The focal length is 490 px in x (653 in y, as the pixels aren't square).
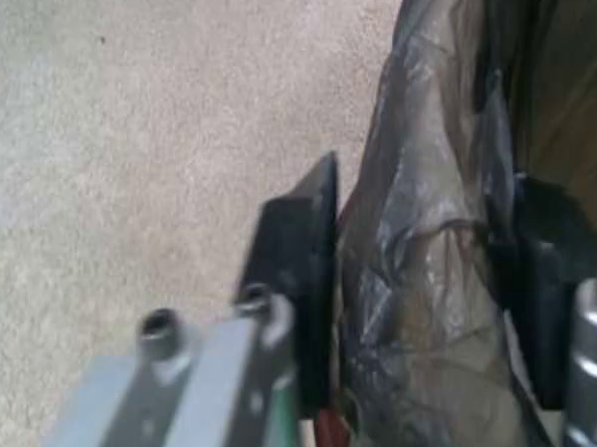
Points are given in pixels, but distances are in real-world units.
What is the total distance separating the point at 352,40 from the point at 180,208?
0.178 metres

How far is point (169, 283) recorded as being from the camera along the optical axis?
353mm

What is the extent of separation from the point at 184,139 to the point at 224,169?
1.48 inches

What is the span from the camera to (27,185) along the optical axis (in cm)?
37.3

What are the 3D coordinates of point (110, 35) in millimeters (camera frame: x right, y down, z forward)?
(-154, -117, 419)

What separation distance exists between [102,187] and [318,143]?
159 millimetres

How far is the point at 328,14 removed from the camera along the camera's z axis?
42.9 centimetres

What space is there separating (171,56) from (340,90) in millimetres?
141

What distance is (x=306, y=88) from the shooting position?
0.403 meters

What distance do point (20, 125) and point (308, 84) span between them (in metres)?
0.215

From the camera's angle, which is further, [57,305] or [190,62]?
[190,62]

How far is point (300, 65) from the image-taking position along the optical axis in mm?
411

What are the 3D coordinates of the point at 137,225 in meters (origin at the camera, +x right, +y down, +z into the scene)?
(-0.113, 0.001, 0.368)

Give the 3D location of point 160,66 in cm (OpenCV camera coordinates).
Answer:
(-11.1, -9.6, 41.1)

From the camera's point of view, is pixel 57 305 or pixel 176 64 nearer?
pixel 57 305

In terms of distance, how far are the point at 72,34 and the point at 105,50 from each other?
0.029m

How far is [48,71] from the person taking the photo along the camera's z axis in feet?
1.329

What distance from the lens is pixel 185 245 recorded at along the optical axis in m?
0.362

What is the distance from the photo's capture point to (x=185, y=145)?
1.277ft

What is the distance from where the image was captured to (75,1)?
0.430m
